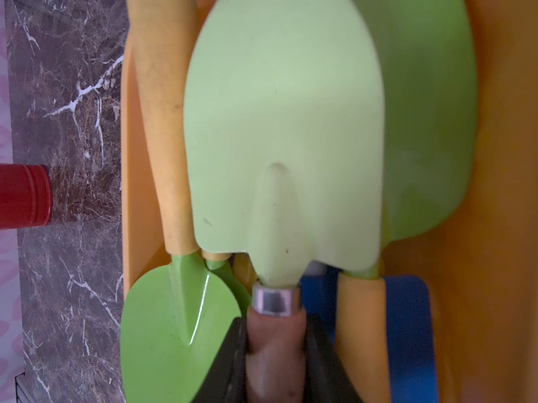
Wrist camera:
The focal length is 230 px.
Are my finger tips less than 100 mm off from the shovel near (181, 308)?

Yes

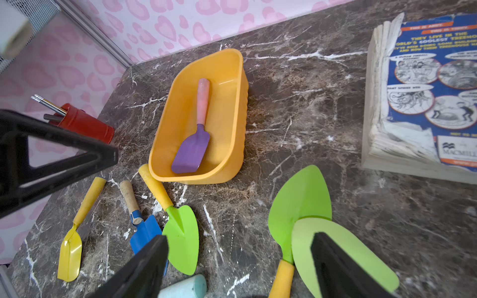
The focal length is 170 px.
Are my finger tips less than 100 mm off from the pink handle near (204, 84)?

No

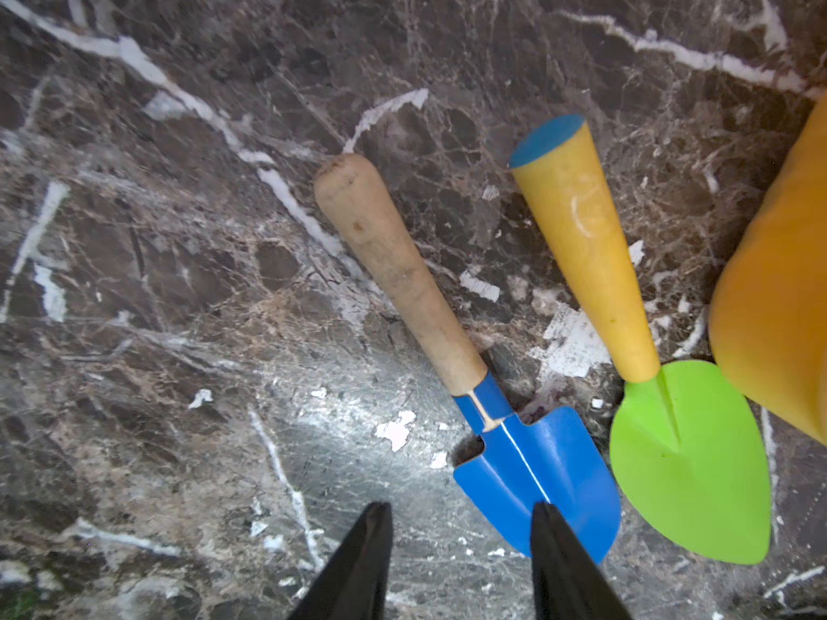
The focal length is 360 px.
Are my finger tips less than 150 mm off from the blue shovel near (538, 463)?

Yes

